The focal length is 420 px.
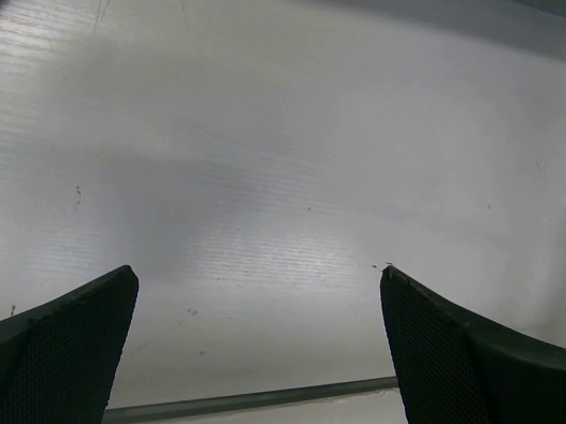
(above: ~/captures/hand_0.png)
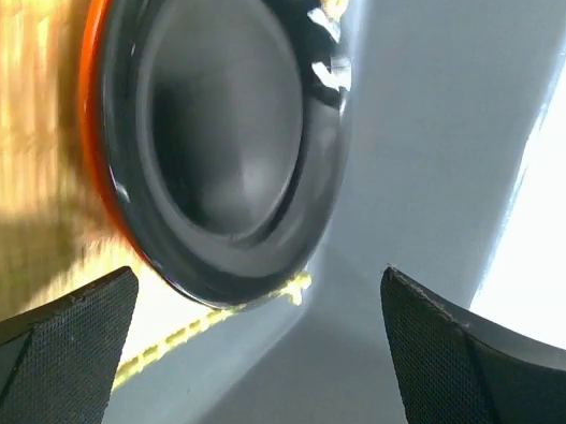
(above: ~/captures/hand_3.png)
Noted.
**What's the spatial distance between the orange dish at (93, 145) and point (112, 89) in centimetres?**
I'd say 1.7 cm.

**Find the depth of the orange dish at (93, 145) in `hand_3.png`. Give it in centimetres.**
Roughly 11.9 cm from the viewpoint.

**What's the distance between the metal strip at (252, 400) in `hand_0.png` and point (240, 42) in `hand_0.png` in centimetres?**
I'd say 29.2 cm.

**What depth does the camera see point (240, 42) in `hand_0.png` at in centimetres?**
27.1 cm, roughly.

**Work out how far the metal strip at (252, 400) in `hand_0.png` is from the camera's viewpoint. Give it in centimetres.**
Somewhere near 36.7 cm.

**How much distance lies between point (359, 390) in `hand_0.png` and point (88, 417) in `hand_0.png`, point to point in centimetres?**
About 36.2 cm.

